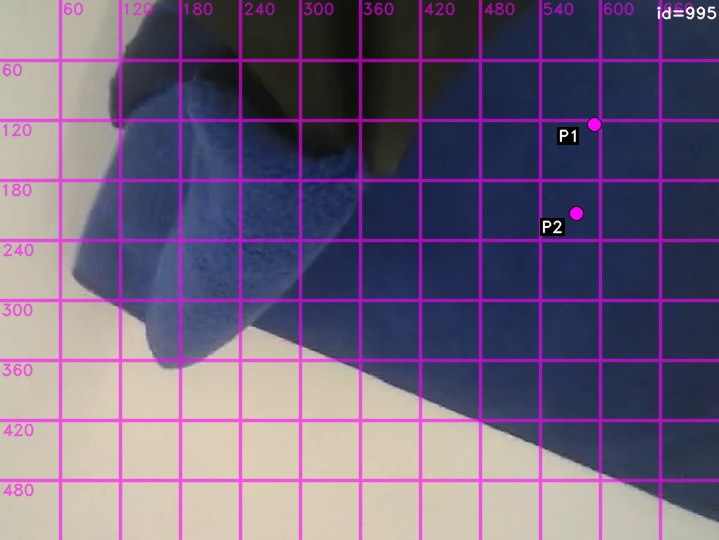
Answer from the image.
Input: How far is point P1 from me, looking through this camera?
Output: About 31.3 centimetres.
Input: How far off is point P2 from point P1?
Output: About 4.3 centimetres.
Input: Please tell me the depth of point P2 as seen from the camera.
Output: About 32.1 centimetres.
